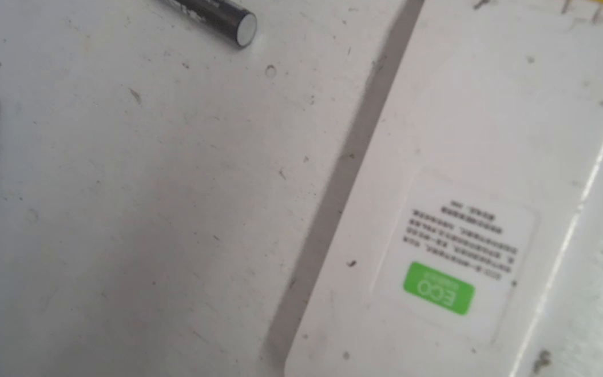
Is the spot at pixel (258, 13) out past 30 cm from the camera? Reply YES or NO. NO
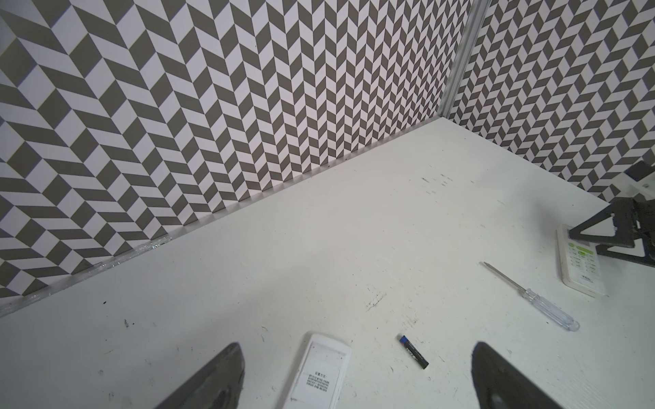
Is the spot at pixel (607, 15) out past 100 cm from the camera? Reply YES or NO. NO
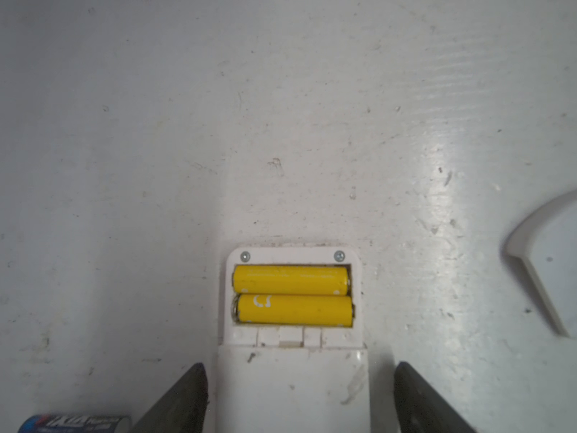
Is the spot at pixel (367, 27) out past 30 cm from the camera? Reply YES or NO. NO
